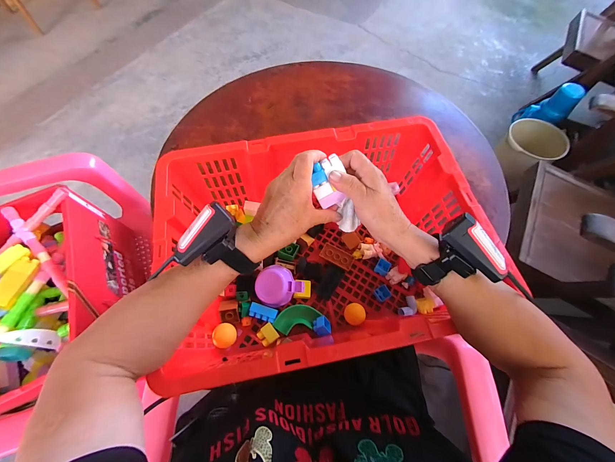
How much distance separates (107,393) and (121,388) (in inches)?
0.50

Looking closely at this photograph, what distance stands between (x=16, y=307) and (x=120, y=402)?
37.2 cm

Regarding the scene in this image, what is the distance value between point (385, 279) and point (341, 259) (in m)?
0.090

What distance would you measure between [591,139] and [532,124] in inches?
7.87

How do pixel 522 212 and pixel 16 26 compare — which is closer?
pixel 522 212

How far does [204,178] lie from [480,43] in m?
1.935

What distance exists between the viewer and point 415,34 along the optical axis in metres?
1.629

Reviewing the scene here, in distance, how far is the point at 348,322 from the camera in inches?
17.70

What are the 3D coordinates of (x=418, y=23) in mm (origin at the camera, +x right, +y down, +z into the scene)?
(697, -1293, 1634)

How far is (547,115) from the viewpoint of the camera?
105.5 centimetres

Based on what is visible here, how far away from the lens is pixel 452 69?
62.93 inches

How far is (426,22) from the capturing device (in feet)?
5.327

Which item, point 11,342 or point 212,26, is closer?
point 11,342

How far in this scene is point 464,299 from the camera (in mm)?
281

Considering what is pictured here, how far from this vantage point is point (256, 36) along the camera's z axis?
5.414 feet

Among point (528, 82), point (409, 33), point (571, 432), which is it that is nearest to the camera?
point (571, 432)

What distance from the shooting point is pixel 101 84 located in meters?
1.409

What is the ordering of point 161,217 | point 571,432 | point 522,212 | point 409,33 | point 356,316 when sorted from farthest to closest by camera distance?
point 409,33 → point 522,212 → point 356,316 → point 161,217 → point 571,432

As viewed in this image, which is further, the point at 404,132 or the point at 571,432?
the point at 404,132

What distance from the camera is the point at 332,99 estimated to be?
717mm

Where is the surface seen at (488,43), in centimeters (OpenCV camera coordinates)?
(110.7, -114.5, 159.6)

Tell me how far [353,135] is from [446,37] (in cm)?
171.2

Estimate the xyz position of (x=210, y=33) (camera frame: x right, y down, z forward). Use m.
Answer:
(-0.602, -1.222, 1.620)
